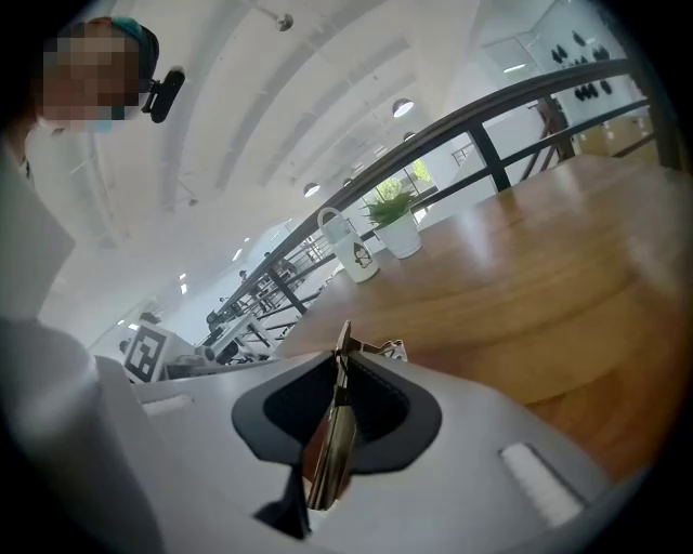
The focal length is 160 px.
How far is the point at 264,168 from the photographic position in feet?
12.45

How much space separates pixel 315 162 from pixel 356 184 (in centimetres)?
522.1

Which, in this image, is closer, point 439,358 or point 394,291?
point 439,358

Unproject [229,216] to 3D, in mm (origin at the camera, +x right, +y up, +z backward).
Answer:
(-3155, 1482, -3853)

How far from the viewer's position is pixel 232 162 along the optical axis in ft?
9.57

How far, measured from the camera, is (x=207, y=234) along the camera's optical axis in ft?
11.60

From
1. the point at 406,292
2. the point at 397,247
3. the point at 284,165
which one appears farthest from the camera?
the point at 284,165

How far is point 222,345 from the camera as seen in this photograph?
1182mm

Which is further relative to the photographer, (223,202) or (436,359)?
(223,202)

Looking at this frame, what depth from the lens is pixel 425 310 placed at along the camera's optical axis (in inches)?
8.35

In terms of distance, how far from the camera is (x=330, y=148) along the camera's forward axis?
4.39 metres

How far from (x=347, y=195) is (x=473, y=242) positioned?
538 millimetres

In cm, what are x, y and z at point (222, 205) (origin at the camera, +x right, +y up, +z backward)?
(-326.6, 177.4, -365.1)

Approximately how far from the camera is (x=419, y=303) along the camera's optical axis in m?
0.23

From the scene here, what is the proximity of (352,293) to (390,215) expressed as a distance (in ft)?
0.70

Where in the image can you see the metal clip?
[334,438]

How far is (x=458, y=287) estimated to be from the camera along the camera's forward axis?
0.20 m

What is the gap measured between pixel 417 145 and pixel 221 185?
471.6 centimetres
